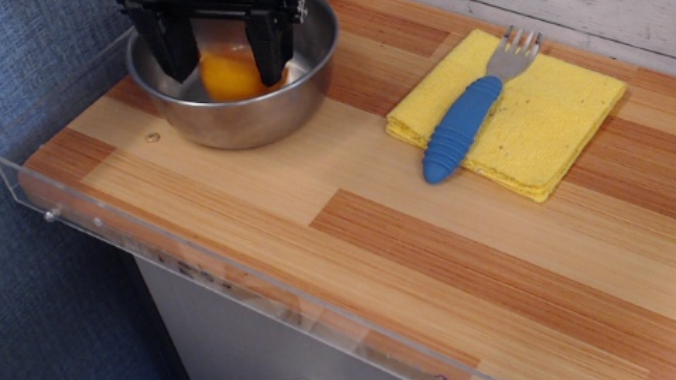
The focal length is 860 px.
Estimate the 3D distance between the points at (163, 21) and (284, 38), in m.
0.063
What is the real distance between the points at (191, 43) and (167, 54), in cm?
2.5
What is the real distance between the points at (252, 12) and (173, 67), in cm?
6.8
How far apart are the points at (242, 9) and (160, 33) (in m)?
0.048
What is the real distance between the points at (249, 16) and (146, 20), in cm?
5.9
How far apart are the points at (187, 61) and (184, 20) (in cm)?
2.3
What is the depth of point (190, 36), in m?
0.478
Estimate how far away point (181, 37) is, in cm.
46.9
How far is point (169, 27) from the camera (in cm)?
45.6
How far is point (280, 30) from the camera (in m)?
0.440
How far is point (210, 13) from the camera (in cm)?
44.4
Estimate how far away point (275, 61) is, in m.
0.447
